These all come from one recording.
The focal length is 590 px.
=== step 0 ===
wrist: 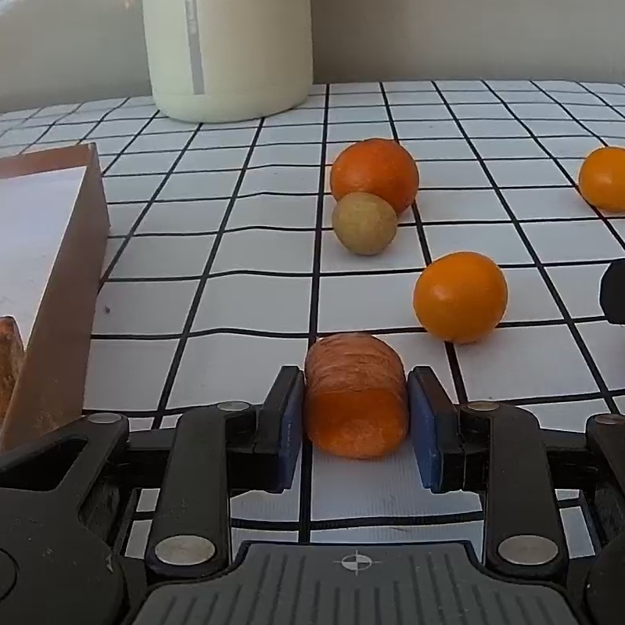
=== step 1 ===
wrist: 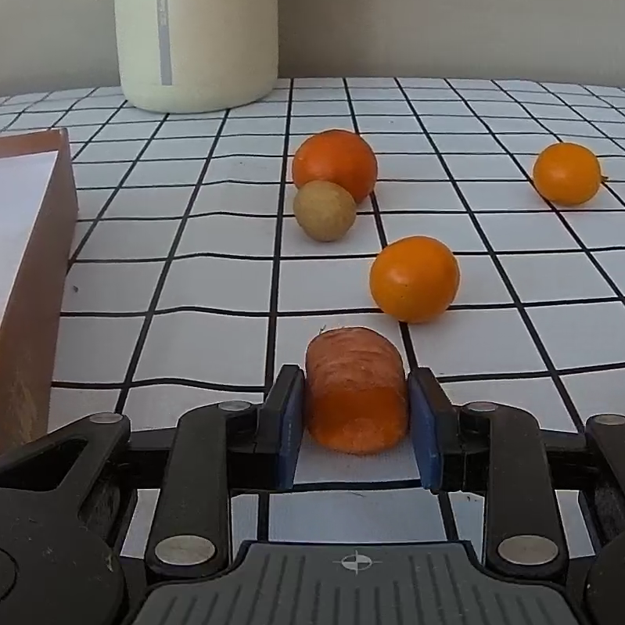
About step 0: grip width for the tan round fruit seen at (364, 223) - 27 mm.
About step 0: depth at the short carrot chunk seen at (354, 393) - 135 mm.
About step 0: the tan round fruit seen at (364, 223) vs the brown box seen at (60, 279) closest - The brown box.
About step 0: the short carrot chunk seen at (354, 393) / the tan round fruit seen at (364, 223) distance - 113 mm.
